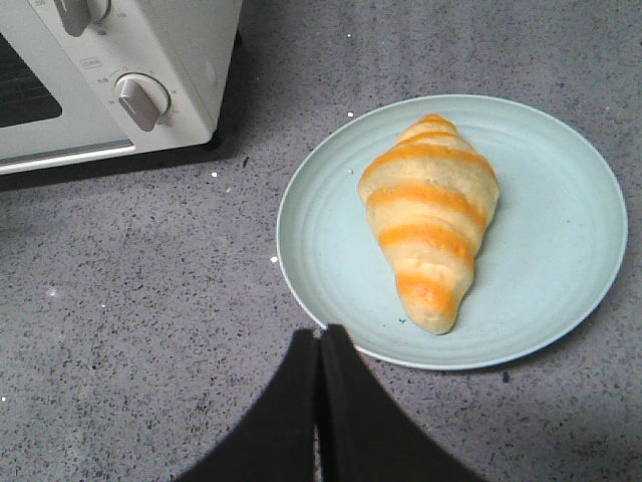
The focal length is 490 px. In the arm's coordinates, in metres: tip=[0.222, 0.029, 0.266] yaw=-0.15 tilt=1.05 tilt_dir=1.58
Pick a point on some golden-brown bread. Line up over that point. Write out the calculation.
Golden-brown bread: at (428, 193)
Spot straight below the gripper: below the picture
Gap right in the picture ≈ 0.033 m
Gap up in the picture ≈ 0.142 m
Picture right, in the arm's axes = (cos(yaw), sin(yaw)) = (cos(-0.15), sin(-0.15)) = (0.989, -0.149)
Picture up, in the arm's axes = (-sin(yaw), cos(yaw)) = (0.149, 0.989)
Move = gap right × picture right + gap up × picture up = 0.033 × (0.989, -0.149) + 0.142 × (0.149, 0.989) = (0.054, 0.136) m
Goal = tip + move = (0.222, 0.029) + (0.054, 0.136) = (0.276, 0.165) m
Length of the move = √(0.054² + 0.136²) = 0.146 m
Already lined up (within 0.02 m)? 0.146 ≥ 0.02, so no
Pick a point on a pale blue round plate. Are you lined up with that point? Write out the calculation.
Pale blue round plate: at (552, 253)
Spot straight below the gripper: below the picture
Gap right in the picture ≈ 0.095 m
Gap up in the picture ≈ 0.117 m
Picture right, in the arm's axes = (cos(yaw), sin(yaw)) = (cos(-0.15), sin(-0.15)) = (0.989, -0.149)
Picture up, in the arm's axes = (-sin(yaw), cos(yaw)) = (0.149, 0.989)
Move = gap right × picture right + gap up × picture up = 0.095 × (0.989, -0.149) + 0.117 × (0.149, 0.989) = (0.111, 0.102) m
Goal = tip + move = (0.222, 0.029) + (0.111, 0.102) = (0.333, 0.131) m
Length of the move = √(0.111² + 0.102²) = 0.151 m
Lined up (within 0.02 m)? 0.151 ≥ 0.02, so no
